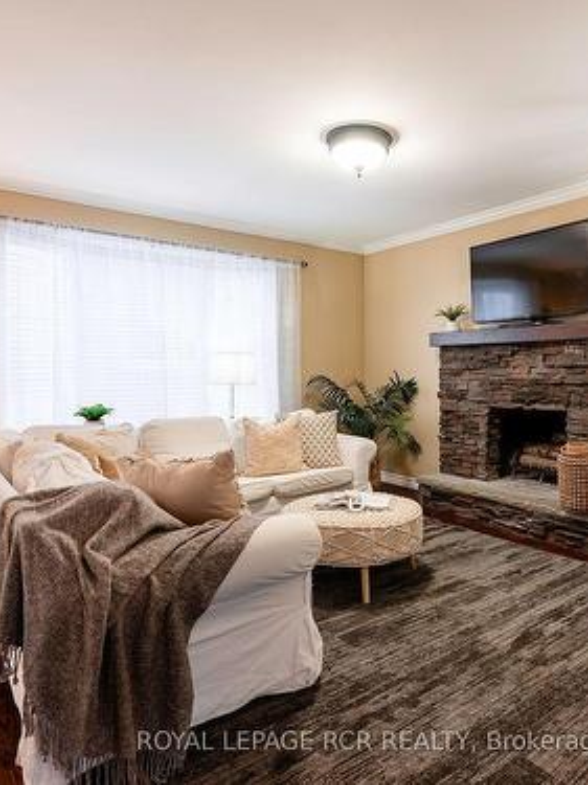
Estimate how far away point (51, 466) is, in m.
2.107
